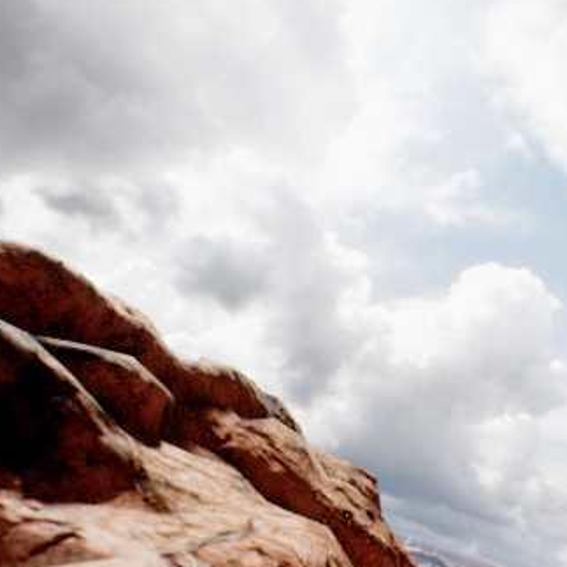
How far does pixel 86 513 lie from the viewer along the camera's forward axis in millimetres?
17358

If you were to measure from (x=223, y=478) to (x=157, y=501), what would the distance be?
6.51 meters

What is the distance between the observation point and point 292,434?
36.1 m

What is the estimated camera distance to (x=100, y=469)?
1959cm

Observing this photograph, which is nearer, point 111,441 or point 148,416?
point 111,441

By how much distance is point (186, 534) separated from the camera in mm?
18379

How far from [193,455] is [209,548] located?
9808 mm

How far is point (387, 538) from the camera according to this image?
112 ft

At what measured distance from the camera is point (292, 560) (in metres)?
17.8

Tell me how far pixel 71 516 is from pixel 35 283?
12342mm

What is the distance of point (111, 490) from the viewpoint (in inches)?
750

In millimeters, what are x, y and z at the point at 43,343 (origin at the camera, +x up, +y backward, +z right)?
(-2582, -22960, -9292)

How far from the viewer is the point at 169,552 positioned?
1686cm

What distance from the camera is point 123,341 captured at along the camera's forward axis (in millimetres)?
28782

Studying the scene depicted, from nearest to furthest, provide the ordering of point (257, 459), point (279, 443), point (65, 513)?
point (65, 513) → point (257, 459) → point (279, 443)

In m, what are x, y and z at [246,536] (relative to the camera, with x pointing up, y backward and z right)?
(-8.99, -18.95, -1.25)

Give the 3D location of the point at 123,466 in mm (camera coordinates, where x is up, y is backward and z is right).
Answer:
(-6748, -20230, -5680)

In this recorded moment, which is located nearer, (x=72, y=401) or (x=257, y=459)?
(x=72, y=401)

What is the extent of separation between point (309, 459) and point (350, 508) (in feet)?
13.0

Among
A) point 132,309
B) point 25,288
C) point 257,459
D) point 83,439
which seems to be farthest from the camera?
point 132,309

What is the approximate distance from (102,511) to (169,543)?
238 cm

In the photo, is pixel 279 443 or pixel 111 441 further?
pixel 279 443

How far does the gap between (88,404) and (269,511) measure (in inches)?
339
